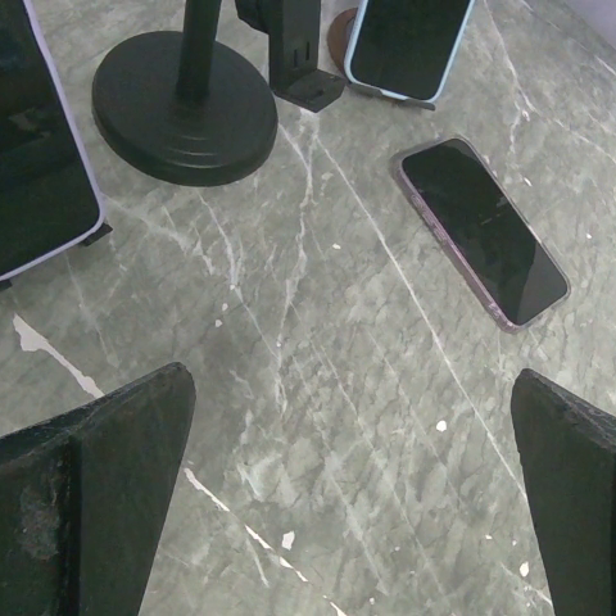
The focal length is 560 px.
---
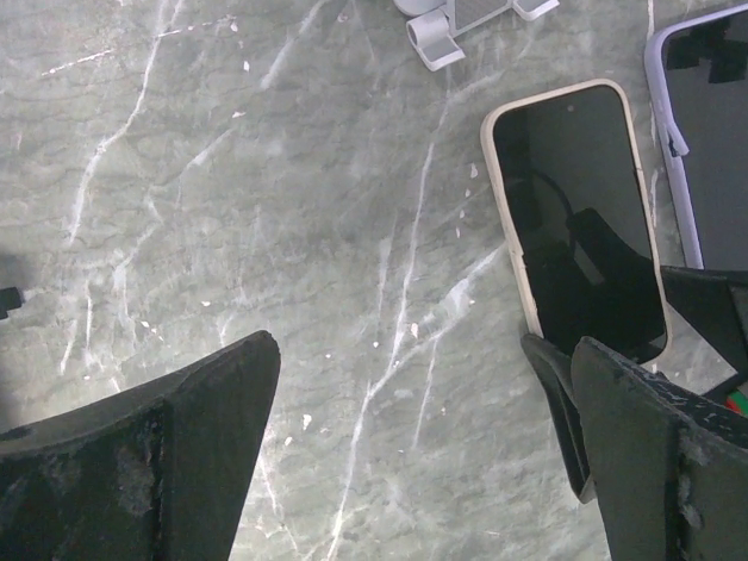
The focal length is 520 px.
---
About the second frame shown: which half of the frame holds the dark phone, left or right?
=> right
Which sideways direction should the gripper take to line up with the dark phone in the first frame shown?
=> right
